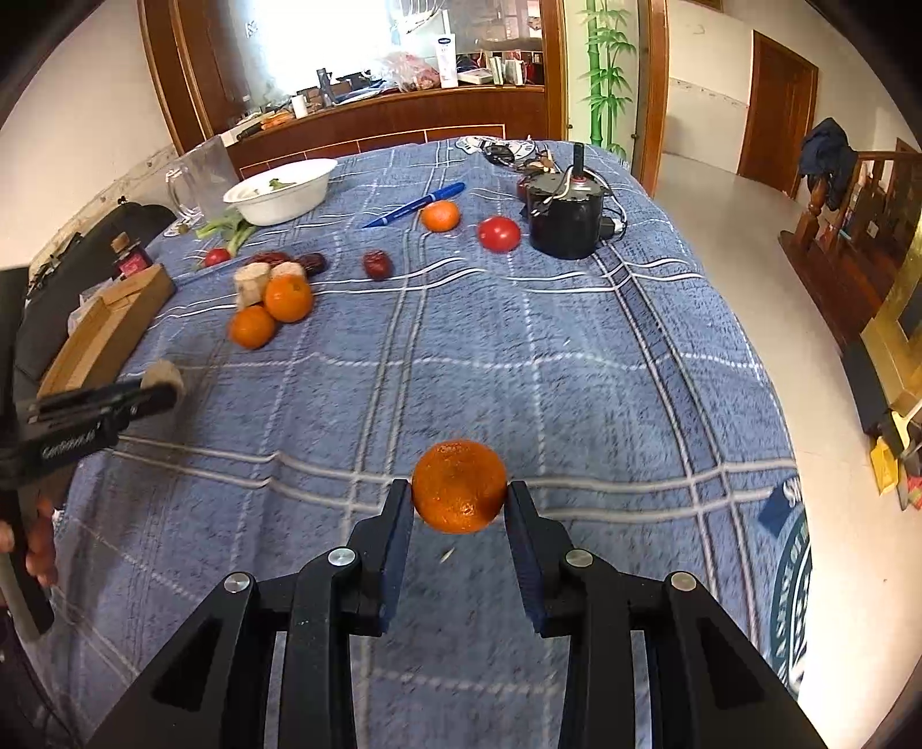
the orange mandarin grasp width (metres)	0.031
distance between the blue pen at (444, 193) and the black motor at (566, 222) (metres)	0.173
